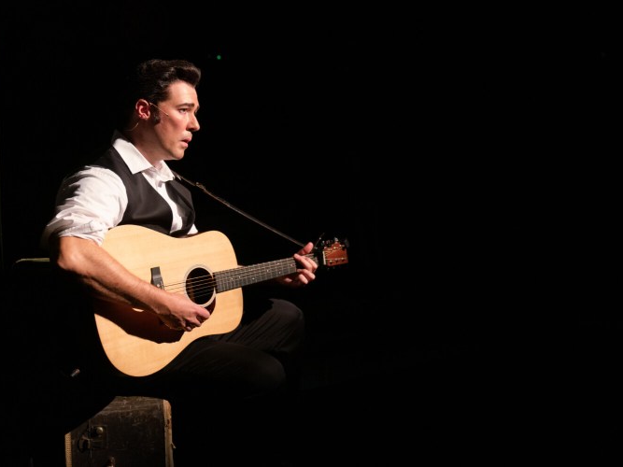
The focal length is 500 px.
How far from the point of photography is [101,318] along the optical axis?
1.72 m

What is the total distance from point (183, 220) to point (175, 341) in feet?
2.23

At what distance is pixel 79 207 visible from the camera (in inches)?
69.5

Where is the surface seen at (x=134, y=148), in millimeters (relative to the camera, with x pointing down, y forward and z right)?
(-369, 2183, -763)

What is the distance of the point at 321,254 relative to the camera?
2660 mm

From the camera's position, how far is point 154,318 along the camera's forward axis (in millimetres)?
1855

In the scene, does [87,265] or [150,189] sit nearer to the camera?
[87,265]

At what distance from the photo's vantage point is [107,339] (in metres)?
1.71

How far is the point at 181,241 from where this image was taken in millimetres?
2089

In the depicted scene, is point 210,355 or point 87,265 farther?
point 210,355

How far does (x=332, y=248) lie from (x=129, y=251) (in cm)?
113

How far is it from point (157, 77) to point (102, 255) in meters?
0.98

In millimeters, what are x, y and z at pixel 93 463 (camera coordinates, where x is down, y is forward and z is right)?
(880, 1936, -832)

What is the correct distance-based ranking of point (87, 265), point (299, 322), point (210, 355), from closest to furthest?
point (87, 265)
point (210, 355)
point (299, 322)

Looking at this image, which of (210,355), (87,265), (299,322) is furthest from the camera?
(299,322)

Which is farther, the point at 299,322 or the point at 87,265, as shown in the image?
the point at 299,322

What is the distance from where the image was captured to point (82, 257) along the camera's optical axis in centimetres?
167

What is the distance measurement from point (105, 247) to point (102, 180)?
28 centimetres

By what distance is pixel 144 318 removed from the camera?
1.82m

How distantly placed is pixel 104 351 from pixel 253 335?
860 millimetres

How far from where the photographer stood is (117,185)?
1938 millimetres

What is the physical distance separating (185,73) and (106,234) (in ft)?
3.06

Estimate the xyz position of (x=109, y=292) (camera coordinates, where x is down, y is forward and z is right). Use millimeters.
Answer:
(199, 1698, -677)
